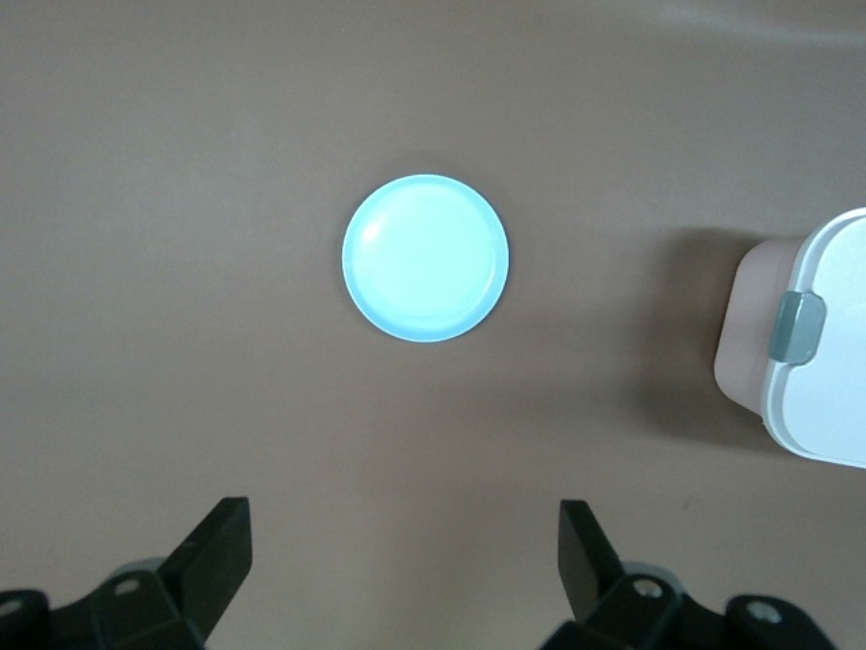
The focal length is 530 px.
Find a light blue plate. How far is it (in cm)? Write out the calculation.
Position in the image: (425, 259)
Edges: (341, 258), (509, 258)
Size in the image = 509 − 341 = 168 px
Physical size ≈ 18.8 cm
Distance = focal length × physical size ÷ size in the image = 530 × 18.8 ÷ 168 = 59.3 cm
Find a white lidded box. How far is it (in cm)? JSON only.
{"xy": [817, 352], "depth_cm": 47.4}
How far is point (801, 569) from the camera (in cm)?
67.7
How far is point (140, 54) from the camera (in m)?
0.563
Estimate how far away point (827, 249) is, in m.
0.462
